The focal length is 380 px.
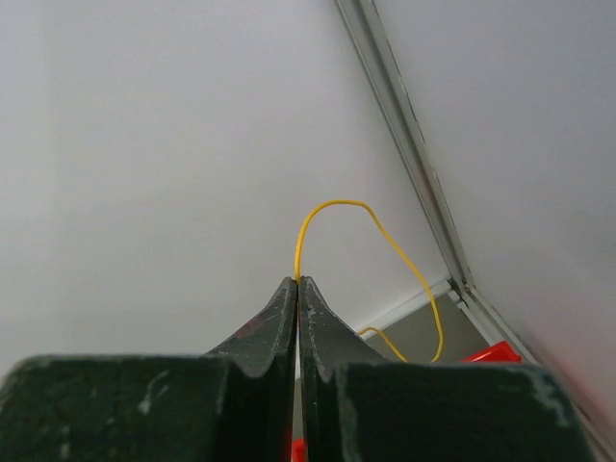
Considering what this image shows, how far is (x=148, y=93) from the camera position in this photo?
416 mm

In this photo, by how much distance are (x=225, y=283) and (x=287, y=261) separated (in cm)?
10.6

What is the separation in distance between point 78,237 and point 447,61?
0.487 m

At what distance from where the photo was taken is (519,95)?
11.22 inches

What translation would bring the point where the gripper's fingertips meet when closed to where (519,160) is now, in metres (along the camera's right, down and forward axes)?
(0.190, -0.085, 0.181)

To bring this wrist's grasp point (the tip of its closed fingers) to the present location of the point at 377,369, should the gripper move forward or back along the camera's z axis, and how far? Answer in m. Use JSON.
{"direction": "back", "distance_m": 0.116}

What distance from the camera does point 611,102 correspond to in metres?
0.216

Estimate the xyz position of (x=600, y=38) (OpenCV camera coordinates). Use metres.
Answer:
(0.156, -0.105, 0.200)

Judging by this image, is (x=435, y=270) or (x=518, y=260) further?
(x=435, y=270)

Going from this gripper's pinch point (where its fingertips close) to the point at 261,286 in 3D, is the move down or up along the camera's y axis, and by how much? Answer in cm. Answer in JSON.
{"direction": "down", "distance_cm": 6.7}

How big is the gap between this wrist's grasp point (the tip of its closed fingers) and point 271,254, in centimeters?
45.5

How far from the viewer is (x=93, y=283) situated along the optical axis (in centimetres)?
54.5

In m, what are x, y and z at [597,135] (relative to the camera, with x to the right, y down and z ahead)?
(0.185, -0.063, 0.238)

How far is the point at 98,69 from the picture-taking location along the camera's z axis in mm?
389

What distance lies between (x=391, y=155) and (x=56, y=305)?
540 mm

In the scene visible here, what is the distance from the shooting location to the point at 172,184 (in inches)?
19.25

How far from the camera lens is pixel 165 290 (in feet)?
1.925

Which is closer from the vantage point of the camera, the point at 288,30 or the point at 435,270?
the point at 288,30

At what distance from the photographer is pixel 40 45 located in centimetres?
36.4

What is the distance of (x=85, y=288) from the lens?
0.547 metres

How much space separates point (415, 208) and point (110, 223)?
1.496 ft

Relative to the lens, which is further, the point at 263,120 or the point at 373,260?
the point at 373,260

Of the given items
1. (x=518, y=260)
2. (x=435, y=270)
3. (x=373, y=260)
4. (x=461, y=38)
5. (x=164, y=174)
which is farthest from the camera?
(x=435, y=270)

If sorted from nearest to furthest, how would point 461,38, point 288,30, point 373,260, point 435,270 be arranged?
1. point 461,38
2. point 288,30
3. point 373,260
4. point 435,270

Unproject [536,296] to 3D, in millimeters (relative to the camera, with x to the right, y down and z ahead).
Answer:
(282, 77, 461)

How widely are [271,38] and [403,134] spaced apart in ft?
0.678

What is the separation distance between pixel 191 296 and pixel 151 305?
62 mm
